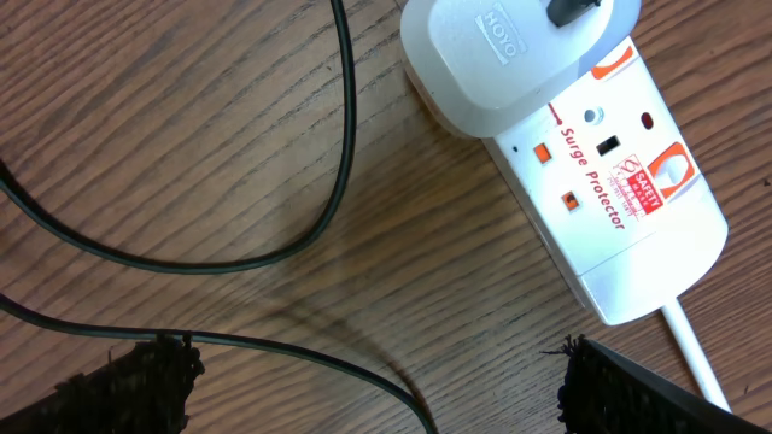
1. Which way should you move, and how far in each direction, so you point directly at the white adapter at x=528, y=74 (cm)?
4.2 cm to the right, then 6.2 cm up
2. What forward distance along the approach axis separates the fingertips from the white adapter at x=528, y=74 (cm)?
About 4.7 cm
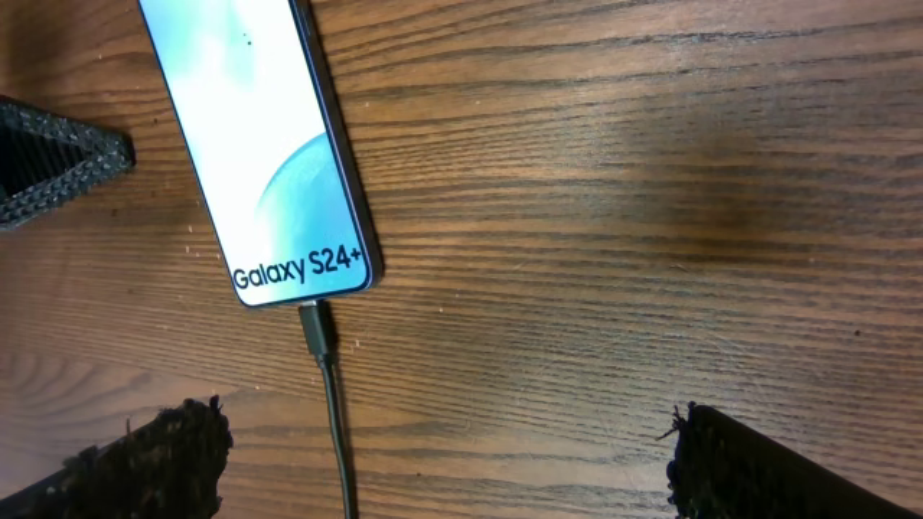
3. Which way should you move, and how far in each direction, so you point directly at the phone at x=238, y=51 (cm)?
7.9 cm to the left, then 6.9 cm up
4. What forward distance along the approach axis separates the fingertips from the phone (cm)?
About 10.9 cm
